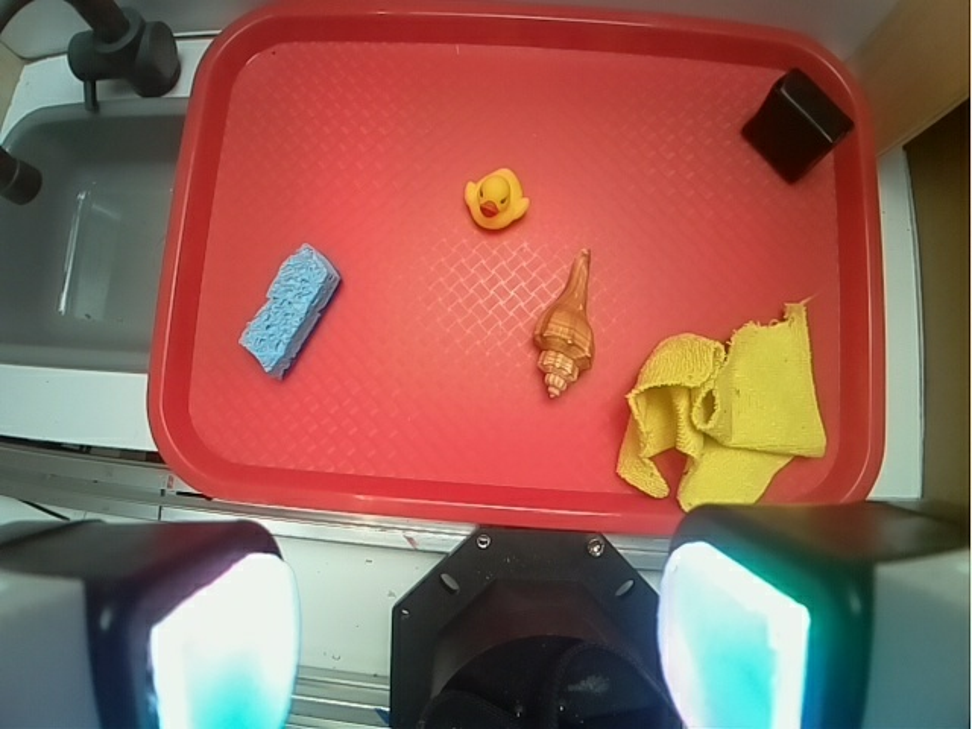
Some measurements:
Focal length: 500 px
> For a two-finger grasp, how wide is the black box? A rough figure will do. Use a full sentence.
The span of the black box from edge to edge is 47 mm.
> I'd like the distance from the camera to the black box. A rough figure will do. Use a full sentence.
The picture puts the black box at a depth of 258 mm.
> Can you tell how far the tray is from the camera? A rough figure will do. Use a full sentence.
The tray lies at roughly 308 mm from the camera.
